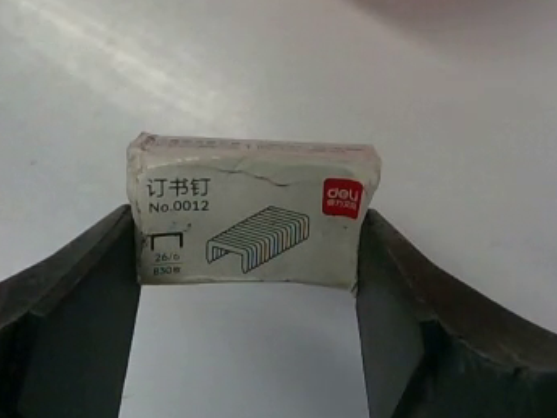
Question: Guess how far pixel column 465, row 73 is from the lens.
Answer: around 26.1 cm

Question: Need depth of pixel column 323, row 59 from the camera.
Answer: around 25.8 cm

Question: distance camera pixel column 240, row 266
Answer: around 14.0 cm

Question: Tell me the distance between the small white staple box near column 250, row 211 and pixel column 512, row 362.
Answer: around 7.7 cm

Question: Pixel column 193, row 337 vs the small white staple box near column 250, row 211: is the first one farther from the camera?
Answer: yep

Question: Is distance camera to pixel column 413, row 93 smaller than 60 cm?
Answer: yep

Question: How far back from the lens is pixel column 175, row 62?
Answer: around 25.6 cm

Question: Looking at this photo, what's the depth of pixel column 512, row 362?
Answer: around 6.4 cm

